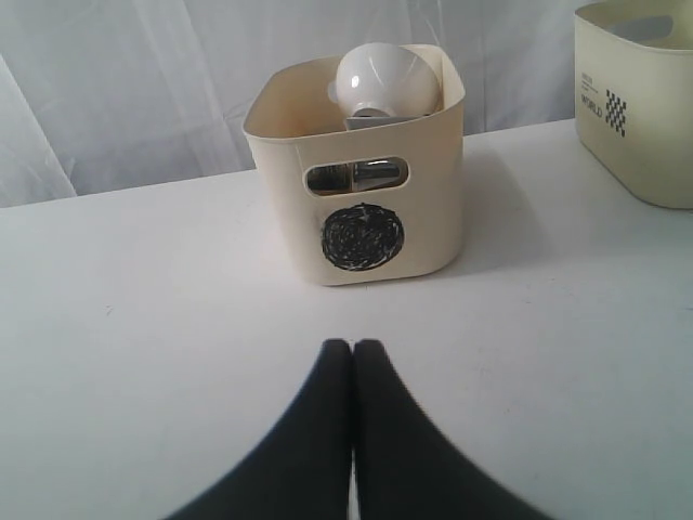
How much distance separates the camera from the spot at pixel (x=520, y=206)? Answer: 533 millimeters
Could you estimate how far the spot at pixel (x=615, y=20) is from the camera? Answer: 593 millimeters
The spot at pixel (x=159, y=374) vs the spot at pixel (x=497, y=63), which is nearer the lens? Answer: the spot at pixel (x=159, y=374)
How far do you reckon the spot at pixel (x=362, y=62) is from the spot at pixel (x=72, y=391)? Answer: 378 millimeters
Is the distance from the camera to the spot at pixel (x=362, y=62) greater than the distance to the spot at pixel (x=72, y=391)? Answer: yes
